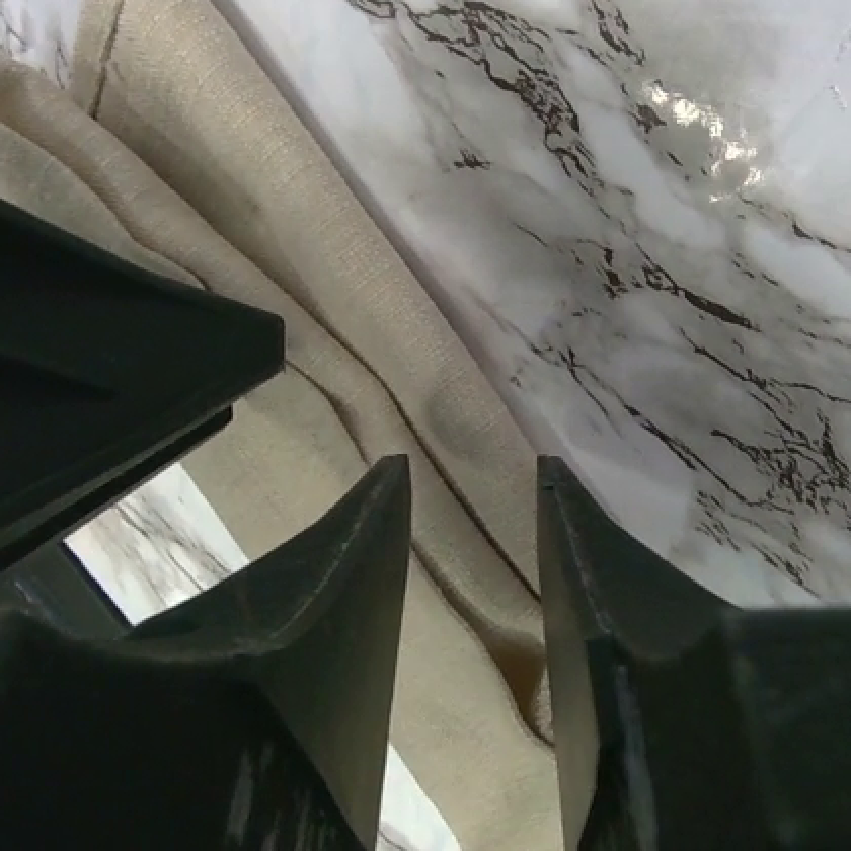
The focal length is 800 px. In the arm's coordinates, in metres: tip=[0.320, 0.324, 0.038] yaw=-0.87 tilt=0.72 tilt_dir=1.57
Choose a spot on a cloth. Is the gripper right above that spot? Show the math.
Cloth: pixel (456, 424)
Where the gripper would land: (509, 444)
Gap right in the picture ≈ -0.011 m
Gap up in the picture ≈ 0.003 m
Picture right, in the arm's axes = (cos(yaw), sin(yaw)) = (cos(-0.87), sin(-0.87)) = (0.645, -0.764)
Picture up, in the arm's axes = (-sin(yaw), cos(yaw)) = (0.764, 0.645)
Move = gap right × picture right + gap up × picture up = -0.011 × (0.645, -0.764) + 0.003 × (0.764, 0.645) = (-0.005, 0.010) m
Goal = tip + move = (0.320, 0.324) + (-0.005, 0.010) = (0.315, 0.334) m
Distance to move = √((-0.005)² + 0.010²) = 0.011 m
Lined up (within 0.02 m)? 0.011 < 0.02, so yes
